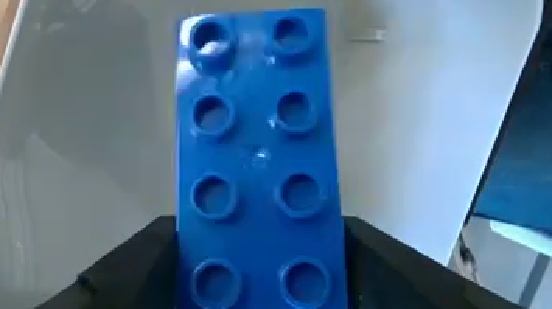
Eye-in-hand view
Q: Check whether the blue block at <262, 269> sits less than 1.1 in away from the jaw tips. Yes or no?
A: yes
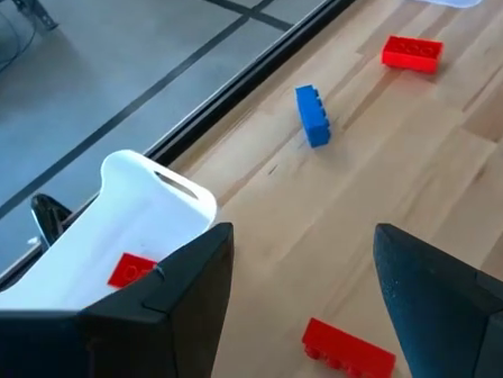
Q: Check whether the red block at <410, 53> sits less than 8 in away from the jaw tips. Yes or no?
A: no
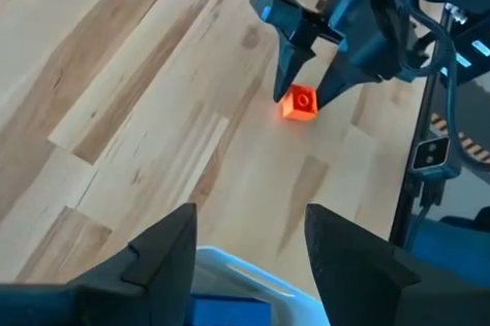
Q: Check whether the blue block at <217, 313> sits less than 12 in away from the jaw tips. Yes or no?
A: yes
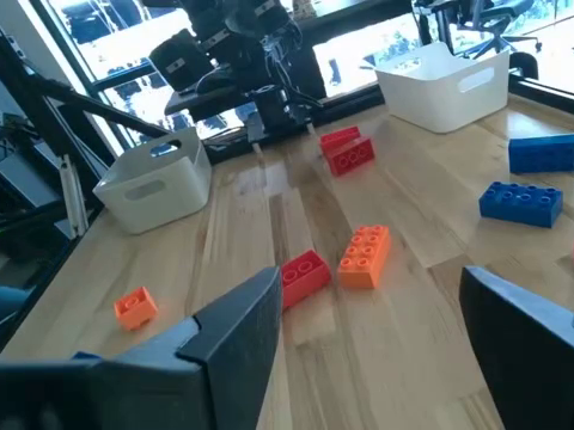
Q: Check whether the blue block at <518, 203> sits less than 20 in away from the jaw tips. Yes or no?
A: yes
